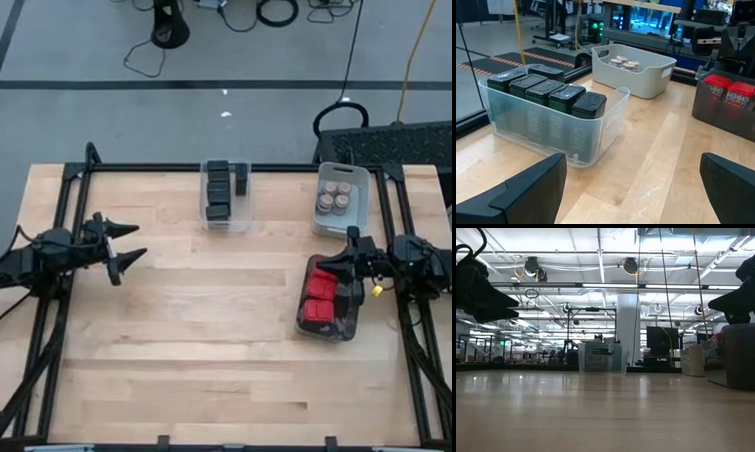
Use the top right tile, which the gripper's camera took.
### Determine the axial distance between the fingertips and the dark bin at (752,123).
12.3 inches

### Determine the left-right offset of the dark bin at (752,123) from the fingertips.
right 10.0 inches

